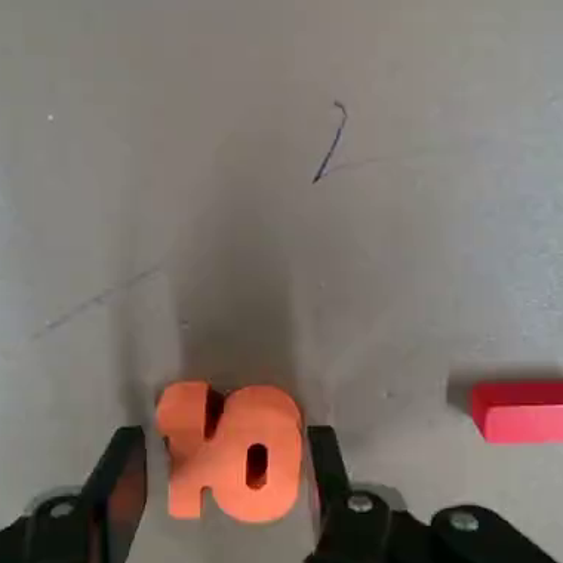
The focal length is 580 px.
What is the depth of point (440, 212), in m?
0.149
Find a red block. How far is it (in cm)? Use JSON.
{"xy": [523, 411], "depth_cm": 15.3}
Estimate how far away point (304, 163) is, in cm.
14.6
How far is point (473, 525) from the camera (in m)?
0.098
